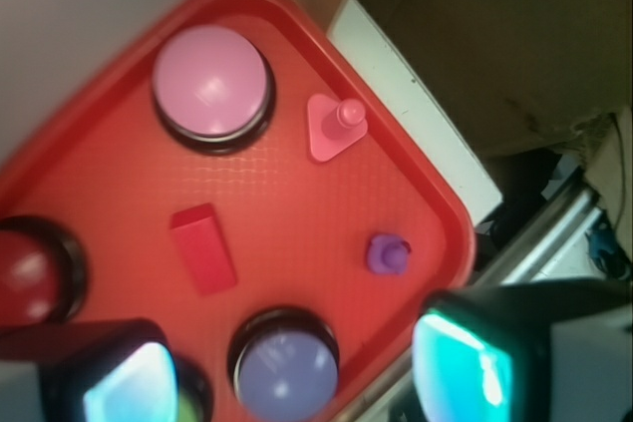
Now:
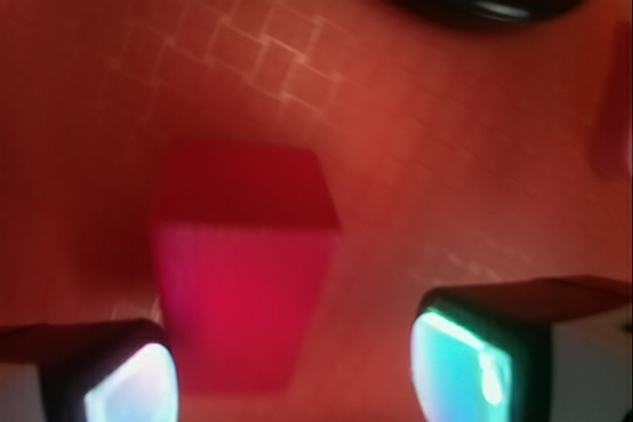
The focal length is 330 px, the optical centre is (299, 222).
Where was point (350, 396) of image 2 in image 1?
[273, 277]
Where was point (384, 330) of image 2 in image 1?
[271, 245]
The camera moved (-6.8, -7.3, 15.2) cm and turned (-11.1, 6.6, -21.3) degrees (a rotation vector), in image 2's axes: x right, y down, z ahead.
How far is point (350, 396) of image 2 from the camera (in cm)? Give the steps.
Same point in image 1: (273, 277)
Lens distortion: small
Corrected for the turn = (273, 277) rotated by (11.1, -6.6, 21.3) degrees = (229, 194)
Parallax in y = 194 − 396 = -202 px
Pixels from centre = 194 − 222 = -28 px
Depth = (focal length × move down − pixels from centre × move ahead) / parallax = (330 × (-7.3) − (-28) × 15.2) / (-202) = (-2409 − (-425.6)) / (-202) = -1983.4 / (-202) = 9.8 cm
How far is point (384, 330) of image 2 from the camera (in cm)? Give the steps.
Same point in image 1: (271, 245)
Lens distortion: small
Corrected for the turn = (271, 245) rotated by (11.1, -6.6, 21.3) degrees = (238, 163)
Parallax in y = 163 − 330 = -167 px
Pixels from centre = 163 − 222 = -59 px
Depth = (focal length × move down − pixels from centre × move ahead) / parallax = (330 × (-7.3) − (-59) × 15.2) / (-167) = (-2409 − (-896.8)) / (-167) = -1512.2 / (-167) = 9.1 cm
